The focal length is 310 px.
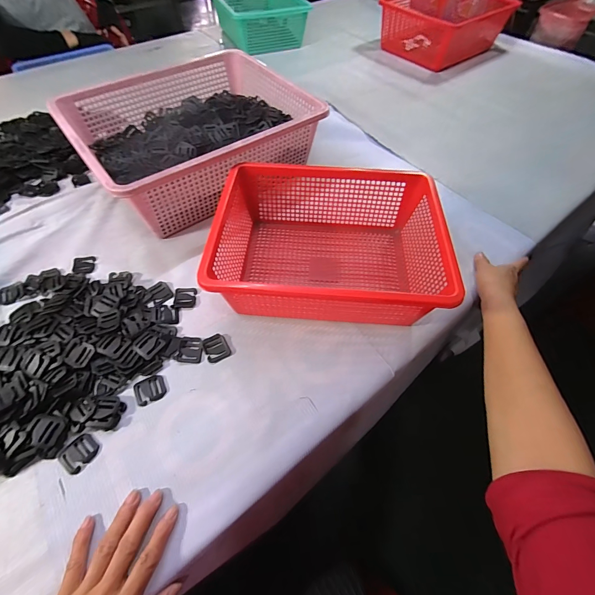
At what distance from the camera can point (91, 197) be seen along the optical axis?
1.872 ft

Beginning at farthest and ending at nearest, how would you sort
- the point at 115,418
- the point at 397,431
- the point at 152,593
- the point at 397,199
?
the point at 397,431 > the point at 397,199 > the point at 115,418 > the point at 152,593

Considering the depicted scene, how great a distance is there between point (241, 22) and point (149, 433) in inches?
43.17

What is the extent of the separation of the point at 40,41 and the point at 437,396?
173.7 cm

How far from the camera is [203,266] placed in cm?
36.1

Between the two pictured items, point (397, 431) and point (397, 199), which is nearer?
point (397, 199)

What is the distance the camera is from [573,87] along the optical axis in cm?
84.1

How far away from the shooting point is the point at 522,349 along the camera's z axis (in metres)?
0.356

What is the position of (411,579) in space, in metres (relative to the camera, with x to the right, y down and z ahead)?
(0.290, 0.716, 0.798)

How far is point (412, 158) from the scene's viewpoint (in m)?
0.670

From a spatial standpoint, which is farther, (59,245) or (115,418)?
(59,245)

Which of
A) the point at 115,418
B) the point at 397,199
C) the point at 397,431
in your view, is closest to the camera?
the point at 115,418

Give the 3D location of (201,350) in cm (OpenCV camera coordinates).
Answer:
(-12.6, 7.0, 40.9)

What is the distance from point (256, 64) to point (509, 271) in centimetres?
59.9

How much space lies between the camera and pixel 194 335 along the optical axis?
0.422m

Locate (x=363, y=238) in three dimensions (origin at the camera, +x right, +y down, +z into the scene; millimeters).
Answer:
(111, -101, 531)

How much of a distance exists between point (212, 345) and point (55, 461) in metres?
0.200

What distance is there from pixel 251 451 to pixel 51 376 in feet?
0.814

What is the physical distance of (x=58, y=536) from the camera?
30.1 centimetres

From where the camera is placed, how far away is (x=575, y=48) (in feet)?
3.055

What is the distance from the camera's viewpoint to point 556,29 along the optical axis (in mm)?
965

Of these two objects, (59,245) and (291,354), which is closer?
(291,354)

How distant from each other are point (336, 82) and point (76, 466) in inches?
39.66
